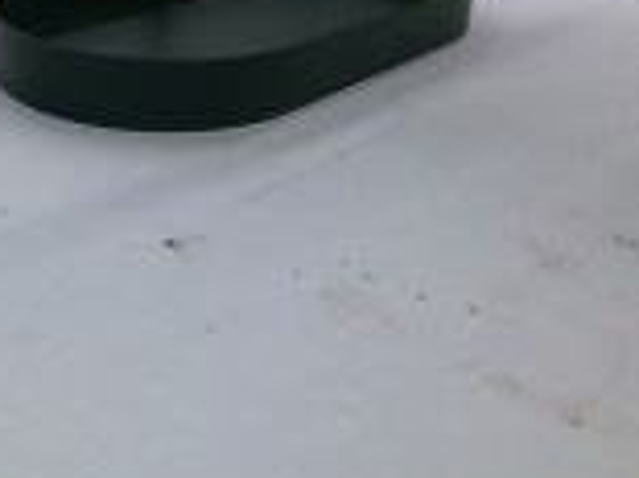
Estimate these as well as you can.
> Please tell me the depth of the spot at (303, 294) as seen from the camera. [cm]
26.0 cm
> Is the distance from the camera to the spot at (377, 228) smaller than the distance from the camera to the spot at (257, 113)? (Y/N)
Y
> Of the spot at (599, 360) and the spot at (587, 63), which one is farther from the camera?
The spot at (587, 63)
> What depth does the camera see the spot at (80, 422) at? [cm]
20.3 cm
> Taking depth into account, what's the distance between the spot at (439, 471) and the spot at (80, 422)? [cm]
8.0 cm
> Based on this photo, what's the distance between the spot at (587, 63) and the spot at (303, 294)? [cm]
27.1 cm
> Report the depth value at the spot at (439, 471). [cm]
20.7 cm
